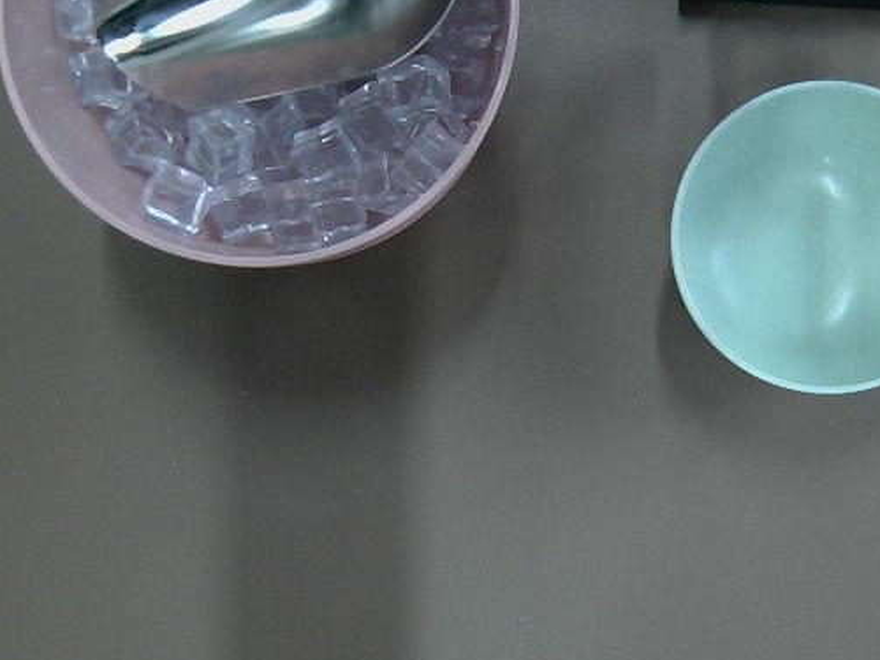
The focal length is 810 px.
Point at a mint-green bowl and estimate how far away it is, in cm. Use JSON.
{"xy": [828, 220], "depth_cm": 40.2}
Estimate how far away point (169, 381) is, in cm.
40.2
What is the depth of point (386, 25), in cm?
30.8
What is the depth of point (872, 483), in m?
0.407
